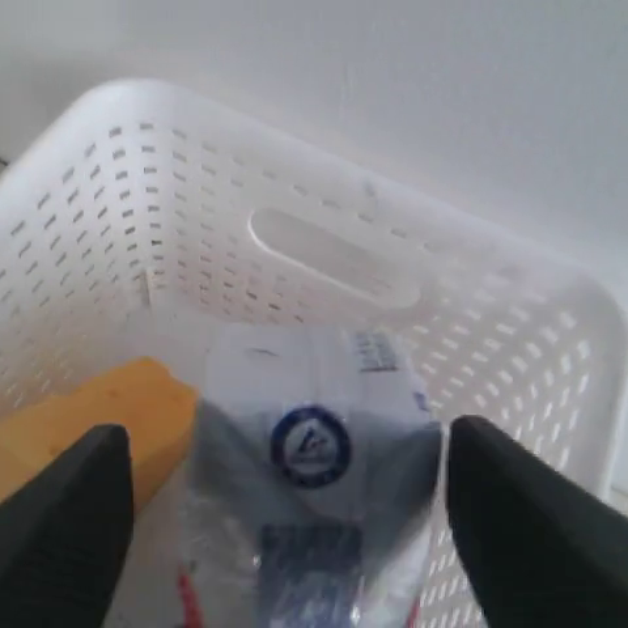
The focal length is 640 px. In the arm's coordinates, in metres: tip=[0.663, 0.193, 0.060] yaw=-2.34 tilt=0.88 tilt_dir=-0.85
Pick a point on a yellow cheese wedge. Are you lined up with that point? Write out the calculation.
Yellow cheese wedge: pixel (139, 398)
Spot straight below the gripper: (288, 469)
Gap right in the image ≈ -0.036 m
Gap up in the image ≈ 0.036 m
Image right, in the arm's axes = (cos(yaw), sin(yaw)) = (cos(-2.34), sin(-2.34)) = (-0.696, -0.718)
Image up, in the arm's axes = (-sin(yaw), cos(yaw)) = (0.718, -0.696)
Move = gap right × image right + gap up × image up = -0.036 × (-0.696, -0.718) + 0.036 × (0.718, -0.696) = (0.051, 0.001) m
Goal = tip + move = (0.663, 0.193) + (0.051, 0.001) = (0.714, 0.194) m
Length of the move = √(0.051² + 0.001²) = 0.051 m
Lined up (within 0.02 m)? 0.051 ≥ 0.02, so no
